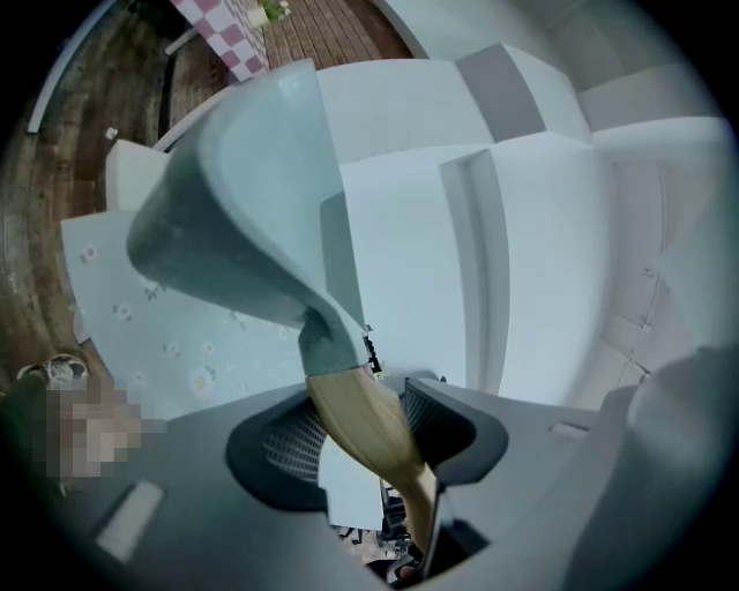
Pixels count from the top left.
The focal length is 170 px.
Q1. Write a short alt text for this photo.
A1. Fisheye view of a gripper holding a utensil

Q2. How far is the spot at (360, 419) from where the picture was taken? A rough figure will do.
A2. 3 inches

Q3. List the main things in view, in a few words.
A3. Gripper, utensil, floral cloth, checkered cloth, wood floor, white walls

Q4. Please tell me the depth of pixel (439, 264) as seen from the camera. A rough figure will do.
A4. 29 inches

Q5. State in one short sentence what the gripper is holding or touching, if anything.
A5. The gripper is holding a utensil by its wooden handle.

